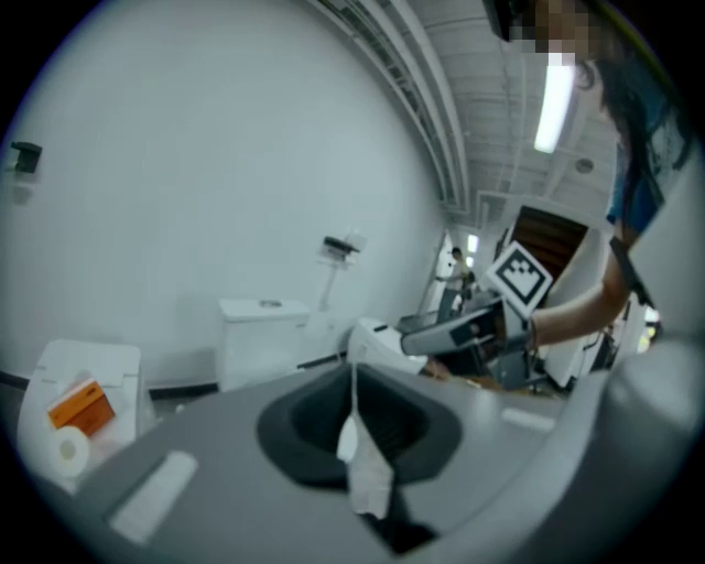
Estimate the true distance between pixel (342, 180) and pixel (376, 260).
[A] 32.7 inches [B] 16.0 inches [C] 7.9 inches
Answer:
[A] 32.7 inches
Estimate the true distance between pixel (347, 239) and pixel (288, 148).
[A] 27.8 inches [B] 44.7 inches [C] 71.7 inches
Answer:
[A] 27.8 inches
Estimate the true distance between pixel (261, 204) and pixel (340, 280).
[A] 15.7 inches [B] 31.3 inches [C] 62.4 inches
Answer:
[B] 31.3 inches
